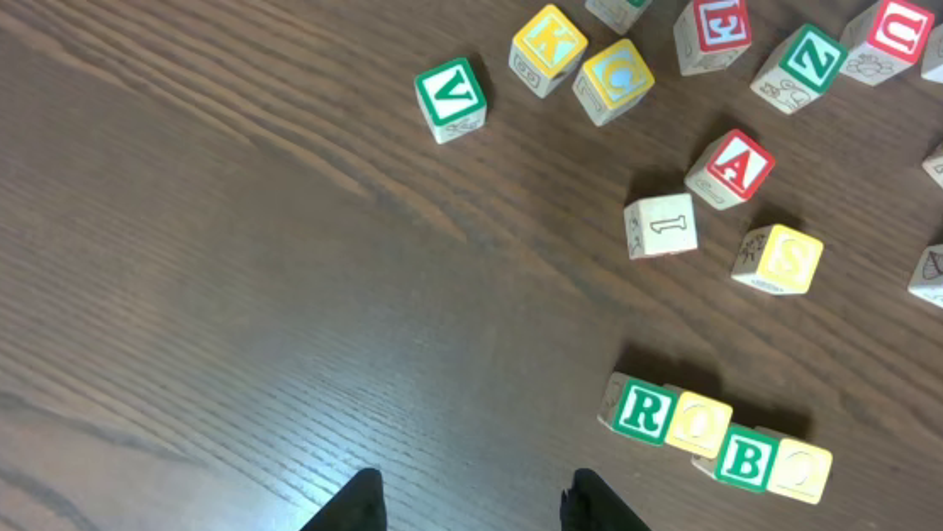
If you scanned the image starting at its right edge, which would you reach last, the block at (614, 78) or the yellow cube at (803, 460)?
=> The block.
In a y-up frame laid over the photo, is the y component of the offset vector from the block at (614, 78) toward the yellow cube at (803, 460) positive or negative?
=> Negative.
Scrolling through this picture from its lower end, which of the block at (614, 78) or the yellow cube at (803, 460) do you come across first?
=> The yellow cube.
To slide the block at (614, 78) toward the yellow cube at (803, 460), which way do I push it, right or left, from the camera's view?
=> Right.
